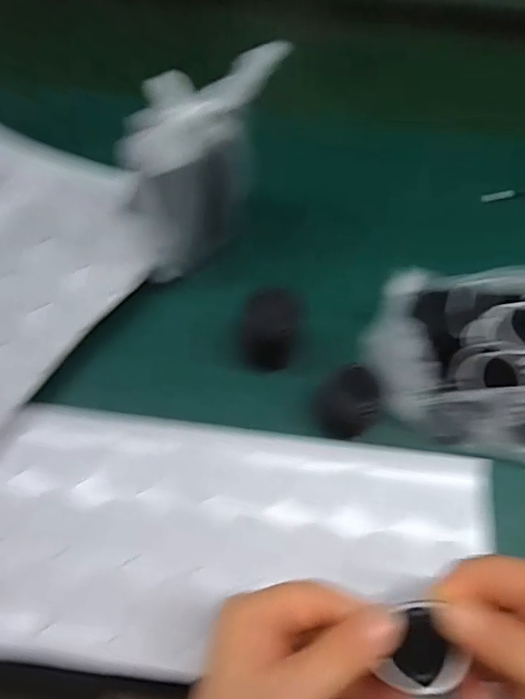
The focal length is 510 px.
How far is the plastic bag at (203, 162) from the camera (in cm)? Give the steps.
Edge pixels: (242, 53), (168, 281)
Physical size ≈ 16.3 cm
Size in the image = √((242 − 168)² + (281 − 53)²) = 240 px
Distance = focal length × physical size ÷ size in the image = 510 × 16.3 ÷ 240 = 34.6 cm
